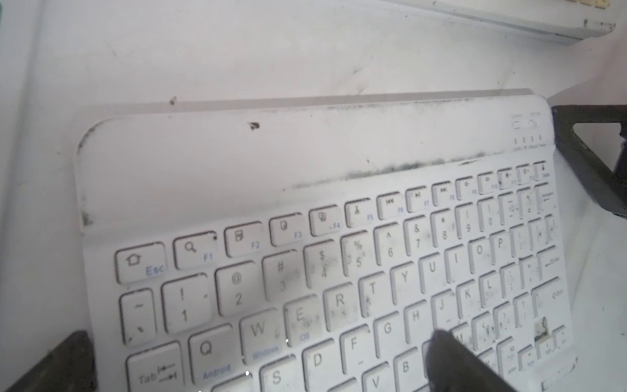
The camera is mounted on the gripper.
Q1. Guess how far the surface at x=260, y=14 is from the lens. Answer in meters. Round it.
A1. approximately 0.12 m

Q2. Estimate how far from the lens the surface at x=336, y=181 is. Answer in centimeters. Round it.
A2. approximately 13 cm

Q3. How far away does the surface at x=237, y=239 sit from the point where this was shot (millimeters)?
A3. approximately 107 mm

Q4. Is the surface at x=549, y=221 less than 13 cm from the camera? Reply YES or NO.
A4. NO

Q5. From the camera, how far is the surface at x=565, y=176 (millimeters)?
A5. approximately 235 mm

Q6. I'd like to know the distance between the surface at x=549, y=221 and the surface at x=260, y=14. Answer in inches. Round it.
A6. approximately 7 in

